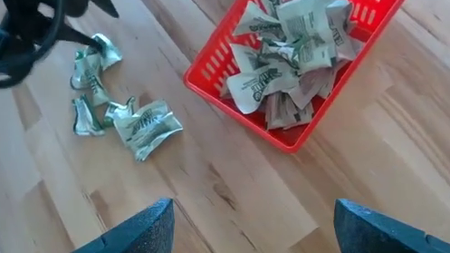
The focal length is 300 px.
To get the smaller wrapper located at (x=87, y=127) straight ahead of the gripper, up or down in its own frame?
down
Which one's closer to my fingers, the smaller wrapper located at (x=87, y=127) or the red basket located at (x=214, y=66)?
red basket
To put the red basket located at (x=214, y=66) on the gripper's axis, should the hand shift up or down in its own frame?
up
